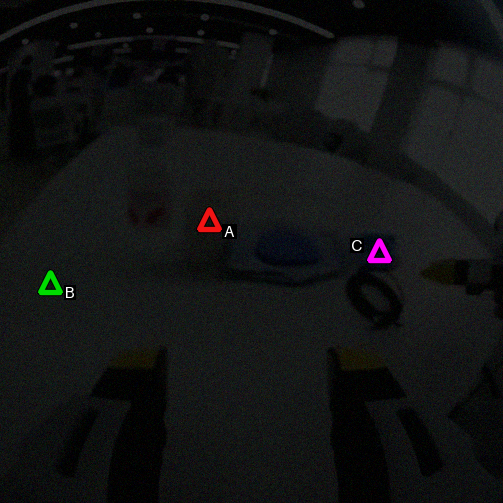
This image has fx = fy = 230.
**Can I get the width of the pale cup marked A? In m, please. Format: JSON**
{"estimate_m": 0.055}

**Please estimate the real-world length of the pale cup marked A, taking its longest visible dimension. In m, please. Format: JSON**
{"estimate_m": 0.097}

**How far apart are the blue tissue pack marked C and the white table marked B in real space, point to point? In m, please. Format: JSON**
{"estimate_m": 0.546}

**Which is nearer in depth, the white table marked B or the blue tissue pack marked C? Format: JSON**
{"estimate": "white table"}

